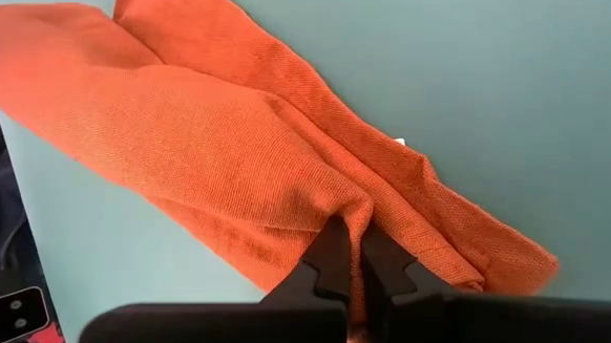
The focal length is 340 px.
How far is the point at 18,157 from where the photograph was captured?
27.8cm

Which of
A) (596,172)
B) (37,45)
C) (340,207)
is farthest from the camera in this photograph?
(37,45)

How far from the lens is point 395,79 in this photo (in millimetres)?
106

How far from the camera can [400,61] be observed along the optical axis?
104 millimetres

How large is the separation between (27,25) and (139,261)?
0.427ft

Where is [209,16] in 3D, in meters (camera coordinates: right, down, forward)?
(-0.041, -0.067, 0.146)

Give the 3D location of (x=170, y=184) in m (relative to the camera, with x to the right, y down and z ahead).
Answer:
(-0.051, 0.005, 0.127)

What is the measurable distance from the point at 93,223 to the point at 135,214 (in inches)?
2.09

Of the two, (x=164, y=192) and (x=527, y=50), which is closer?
(x=527, y=50)

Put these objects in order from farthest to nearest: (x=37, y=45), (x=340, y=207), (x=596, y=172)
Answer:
(x=37, y=45) > (x=340, y=207) > (x=596, y=172)

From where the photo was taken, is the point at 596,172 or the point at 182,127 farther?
the point at 182,127

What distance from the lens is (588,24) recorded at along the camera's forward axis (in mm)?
77

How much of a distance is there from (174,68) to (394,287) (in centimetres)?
12.8

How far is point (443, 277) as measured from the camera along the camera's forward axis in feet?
0.32

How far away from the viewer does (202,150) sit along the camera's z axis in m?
0.12

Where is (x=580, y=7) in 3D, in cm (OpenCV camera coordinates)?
(6.4, -3.8, 7.8)

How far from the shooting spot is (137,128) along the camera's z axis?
13.2 centimetres

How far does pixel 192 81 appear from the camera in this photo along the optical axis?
138 millimetres

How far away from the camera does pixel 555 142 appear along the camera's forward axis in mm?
82

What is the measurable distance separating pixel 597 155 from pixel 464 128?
0.03 metres

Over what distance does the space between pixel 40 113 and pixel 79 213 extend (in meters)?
0.11

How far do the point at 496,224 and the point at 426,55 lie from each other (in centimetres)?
5.2

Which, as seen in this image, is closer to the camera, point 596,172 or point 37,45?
point 596,172
